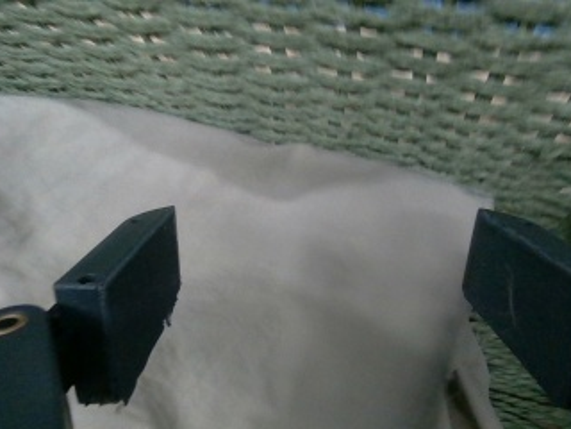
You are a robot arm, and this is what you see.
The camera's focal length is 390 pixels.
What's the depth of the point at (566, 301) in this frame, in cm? about 6.9 cm
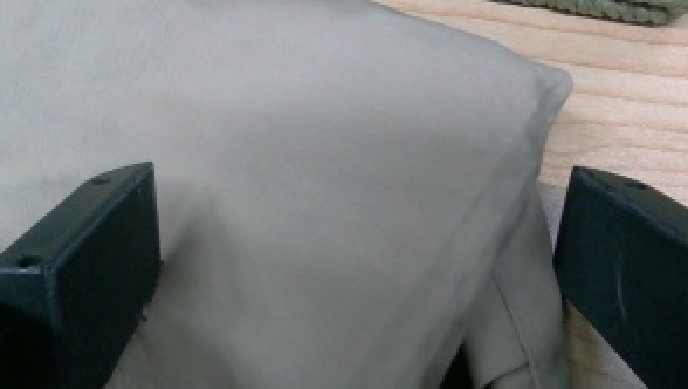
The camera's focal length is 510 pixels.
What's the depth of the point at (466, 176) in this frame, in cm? about 9.4 cm
